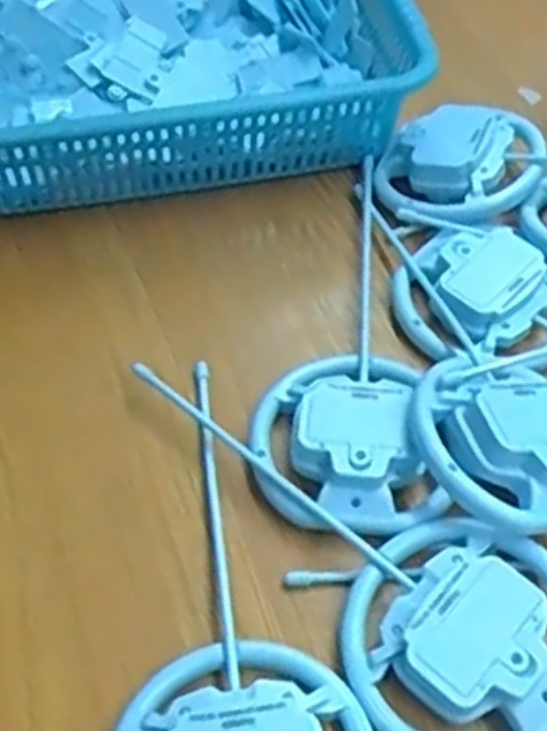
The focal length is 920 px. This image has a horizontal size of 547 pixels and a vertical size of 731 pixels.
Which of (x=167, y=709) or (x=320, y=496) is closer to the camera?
(x=167, y=709)

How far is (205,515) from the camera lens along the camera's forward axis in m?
0.44

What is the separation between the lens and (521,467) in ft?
1.33

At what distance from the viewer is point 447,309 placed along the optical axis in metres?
0.49

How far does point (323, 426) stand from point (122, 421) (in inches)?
4.18

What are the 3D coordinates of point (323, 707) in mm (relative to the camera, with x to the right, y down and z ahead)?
(20, 137, 370)

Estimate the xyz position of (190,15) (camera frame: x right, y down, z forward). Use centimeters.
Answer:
(-5.4, -23.1, 60.9)

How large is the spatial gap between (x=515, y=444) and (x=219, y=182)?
0.26m

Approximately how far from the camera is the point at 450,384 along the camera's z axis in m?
0.43

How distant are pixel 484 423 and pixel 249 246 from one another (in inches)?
8.92

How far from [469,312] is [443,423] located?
0.241ft

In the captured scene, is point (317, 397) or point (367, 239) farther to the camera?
point (367, 239)

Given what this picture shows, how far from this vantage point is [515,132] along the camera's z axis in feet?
1.85

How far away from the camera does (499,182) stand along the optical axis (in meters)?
0.54

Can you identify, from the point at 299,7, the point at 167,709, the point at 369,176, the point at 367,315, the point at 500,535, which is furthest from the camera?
the point at 299,7

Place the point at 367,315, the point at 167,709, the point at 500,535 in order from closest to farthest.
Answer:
the point at 167,709
the point at 500,535
the point at 367,315

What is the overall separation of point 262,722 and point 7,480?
17.4 centimetres

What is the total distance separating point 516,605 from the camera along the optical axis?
1.230 feet

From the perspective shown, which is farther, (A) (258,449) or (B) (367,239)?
(B) (367,239)

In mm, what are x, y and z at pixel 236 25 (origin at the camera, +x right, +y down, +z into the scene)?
(-25, -232, 629)

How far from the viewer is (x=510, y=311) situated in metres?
0.48

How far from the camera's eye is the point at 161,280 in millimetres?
576

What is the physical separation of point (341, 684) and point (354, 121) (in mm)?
320
